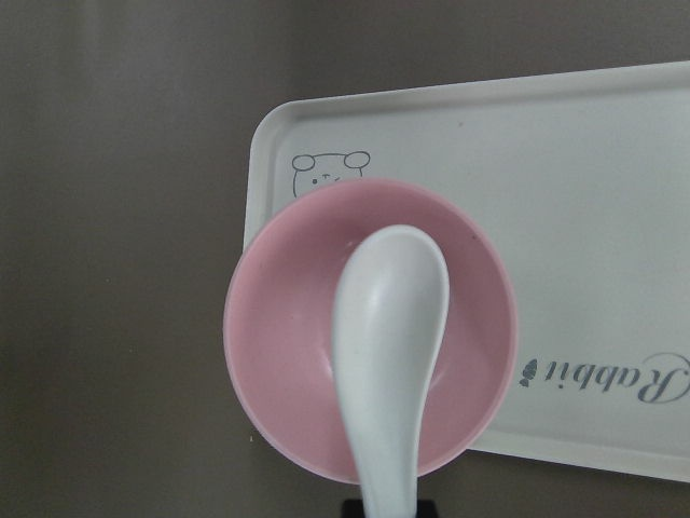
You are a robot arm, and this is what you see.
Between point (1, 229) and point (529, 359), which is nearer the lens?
Of the two, point (529, 359) and point (1, 229), the one nearest the camera is point (529, 359).

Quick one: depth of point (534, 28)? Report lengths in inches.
The z-distance from the camera to point (534, 28) is 12.3 inches.

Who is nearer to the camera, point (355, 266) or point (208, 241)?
Comparing point (355, 266) with point (208, 241), the nearer to the camera is point (355, 266).

